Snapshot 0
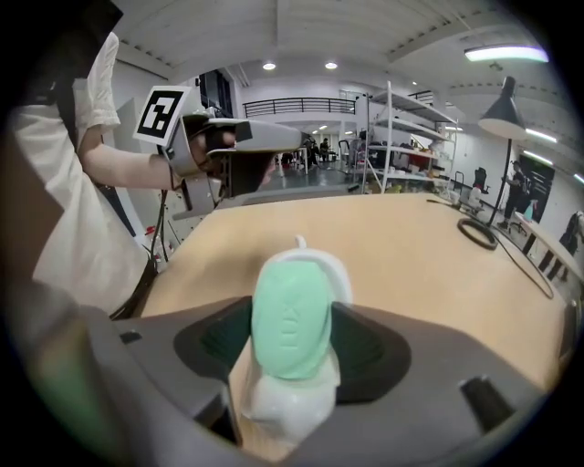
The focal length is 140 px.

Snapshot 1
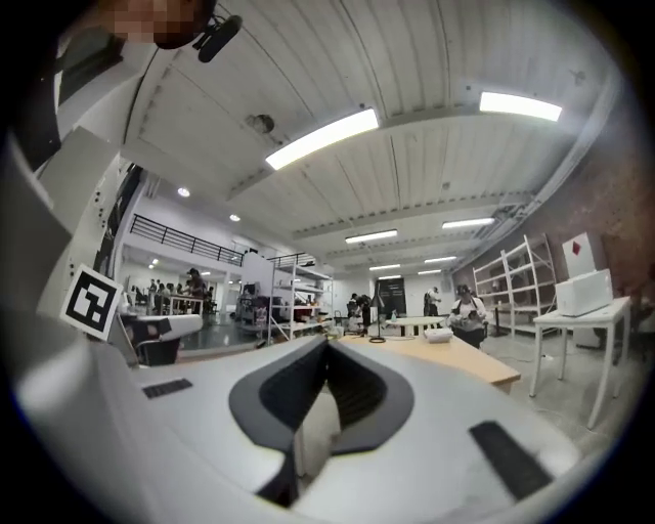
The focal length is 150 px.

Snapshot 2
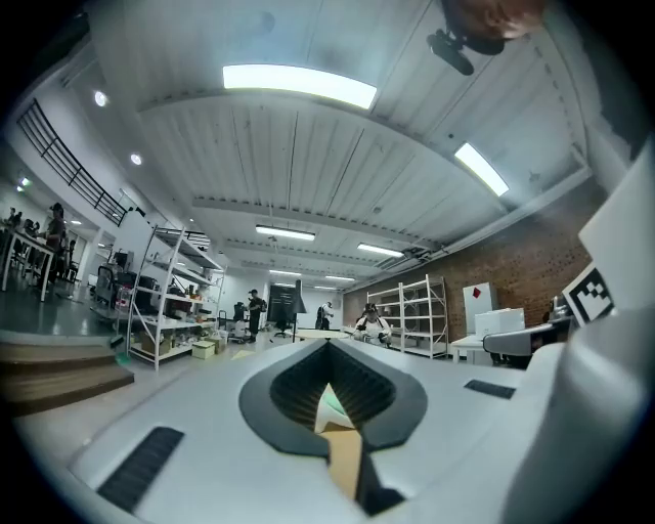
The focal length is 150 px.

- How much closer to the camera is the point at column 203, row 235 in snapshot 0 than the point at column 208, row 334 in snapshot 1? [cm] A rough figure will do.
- 241 centimeters
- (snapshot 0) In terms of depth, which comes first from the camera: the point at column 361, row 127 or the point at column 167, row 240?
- the point at column 167, row 240
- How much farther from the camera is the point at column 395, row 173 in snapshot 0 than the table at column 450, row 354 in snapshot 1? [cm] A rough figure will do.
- 122 centimeters
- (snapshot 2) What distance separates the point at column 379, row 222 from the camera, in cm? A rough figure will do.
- 317 centimeters
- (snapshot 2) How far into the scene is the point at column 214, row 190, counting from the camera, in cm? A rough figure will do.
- 236 centimeters
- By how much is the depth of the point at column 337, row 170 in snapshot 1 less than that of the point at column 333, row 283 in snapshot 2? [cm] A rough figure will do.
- 372 centimeters
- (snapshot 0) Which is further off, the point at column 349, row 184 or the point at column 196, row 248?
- the point at column 349, row 184
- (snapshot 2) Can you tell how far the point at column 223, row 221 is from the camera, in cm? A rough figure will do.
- 335 centimeters
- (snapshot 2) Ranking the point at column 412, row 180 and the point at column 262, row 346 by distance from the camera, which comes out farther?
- the point at column 262, row 346
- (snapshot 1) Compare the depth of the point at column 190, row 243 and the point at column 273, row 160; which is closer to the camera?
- the point at column 273, row 160
